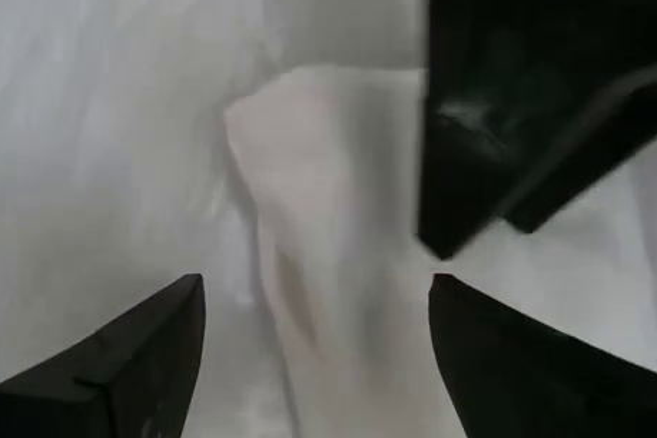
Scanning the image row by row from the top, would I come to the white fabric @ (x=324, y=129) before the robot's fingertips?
yep
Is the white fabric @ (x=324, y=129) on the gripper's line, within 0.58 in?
nope
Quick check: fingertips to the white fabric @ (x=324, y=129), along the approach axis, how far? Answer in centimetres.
5.7 cm
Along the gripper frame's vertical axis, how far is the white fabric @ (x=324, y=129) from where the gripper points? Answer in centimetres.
2.9 cm up
